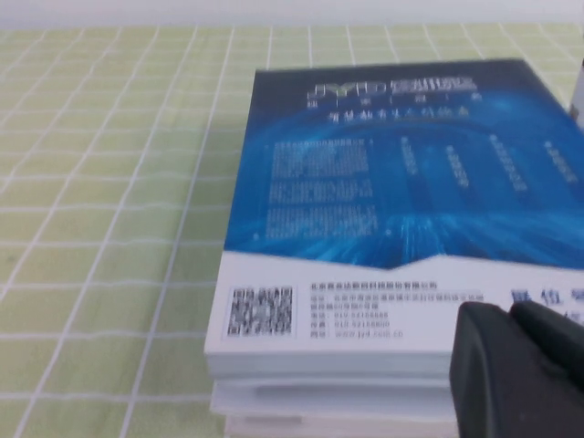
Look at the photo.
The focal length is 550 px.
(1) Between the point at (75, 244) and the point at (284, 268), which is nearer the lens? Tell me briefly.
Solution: The point at (284, 268) is the nearer one.
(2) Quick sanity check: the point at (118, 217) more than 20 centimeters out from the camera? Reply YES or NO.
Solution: YES
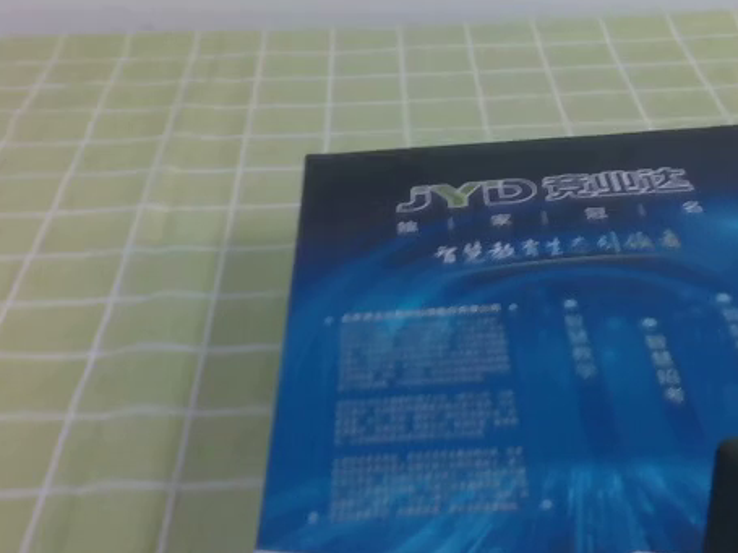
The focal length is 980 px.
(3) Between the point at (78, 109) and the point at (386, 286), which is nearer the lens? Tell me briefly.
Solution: The point at (386, 286) is the nearer one.
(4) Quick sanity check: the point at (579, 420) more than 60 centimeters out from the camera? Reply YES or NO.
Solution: NO
